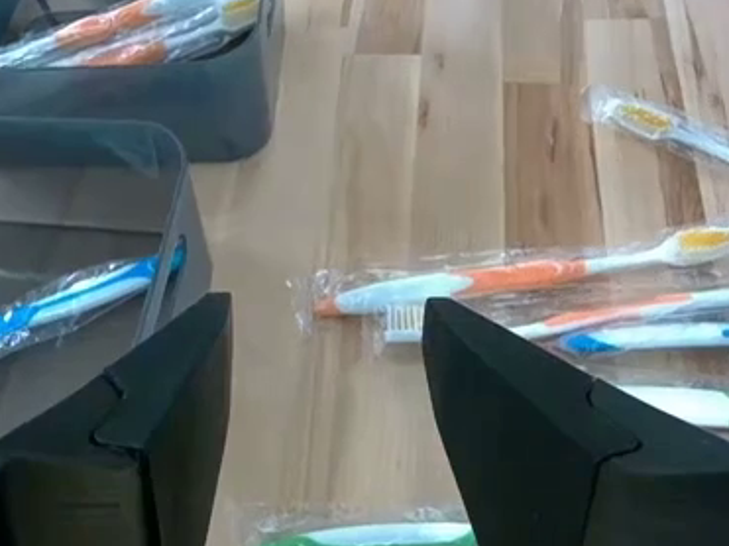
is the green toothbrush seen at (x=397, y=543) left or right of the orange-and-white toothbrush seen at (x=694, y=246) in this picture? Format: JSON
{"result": "left"}

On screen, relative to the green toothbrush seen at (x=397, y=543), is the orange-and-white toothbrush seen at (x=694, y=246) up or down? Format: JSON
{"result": "up"}

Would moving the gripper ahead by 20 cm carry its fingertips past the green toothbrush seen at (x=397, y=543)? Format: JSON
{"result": true}

